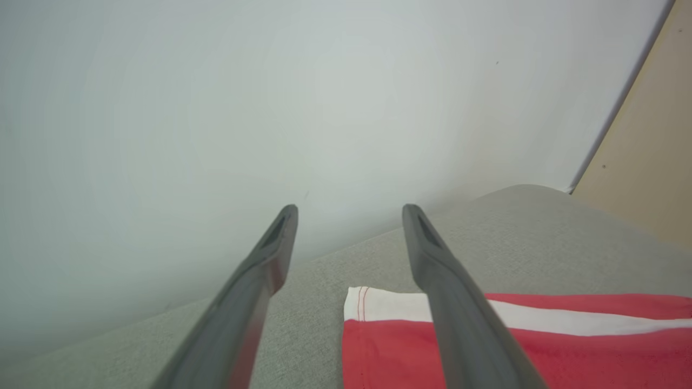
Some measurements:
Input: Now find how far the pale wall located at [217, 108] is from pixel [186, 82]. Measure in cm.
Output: 3.6 cm
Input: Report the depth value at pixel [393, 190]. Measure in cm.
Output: 49.7 cm
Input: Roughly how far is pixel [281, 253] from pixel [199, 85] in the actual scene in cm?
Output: 26.2 cm
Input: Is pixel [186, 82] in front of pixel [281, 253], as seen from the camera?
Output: Nope
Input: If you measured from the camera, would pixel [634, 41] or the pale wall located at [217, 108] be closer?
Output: The pale wall located at [217, 108]
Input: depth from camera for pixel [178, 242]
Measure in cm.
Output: 32.6 cm
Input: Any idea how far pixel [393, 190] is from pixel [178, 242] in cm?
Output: 35.6 cm
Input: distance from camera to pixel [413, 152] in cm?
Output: 47.5 cm
